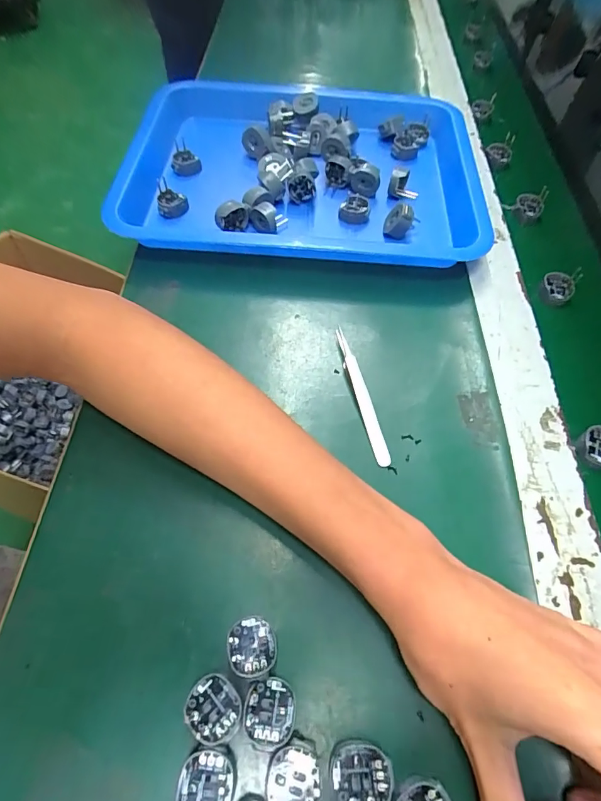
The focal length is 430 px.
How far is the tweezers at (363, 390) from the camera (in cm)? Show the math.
Edge pixels: (337, 328), (387, 468)
Actual span across the line of sight ≈ 10.7 cm
Span in the image = √((387 - 337)² + (468 - 328)²) = 149 px
Depth = focal length · actual span / span in the image = 430 · 10.7 / 149 = 30.9 cm
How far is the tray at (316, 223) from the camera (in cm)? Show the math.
Edge pixels: (102, 204), (493, 232)
Actual span across the line of sight ≈ 38.8 cm
Span in the image = √((493 - 102)² + (232 - 204)²) = 392 px
Depth = focal length · actual span / span in the image = 430 · 38.8 / 392 = 42.6 cm
